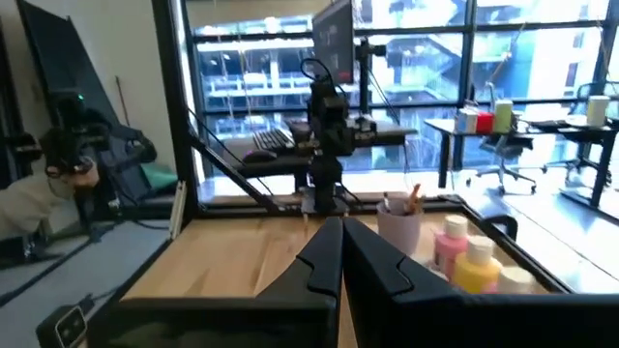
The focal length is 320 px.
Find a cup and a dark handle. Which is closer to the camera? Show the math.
Cup: at (398, 225), depth ≈ 51.7 cm
Dark handle: at (504, 220), depth ≈ 70.8 cm
Comparison: 51.7 < 70.8
Answer: cup
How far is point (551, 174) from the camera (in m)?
3.518
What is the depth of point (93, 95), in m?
2.768
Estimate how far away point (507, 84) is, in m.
3.583
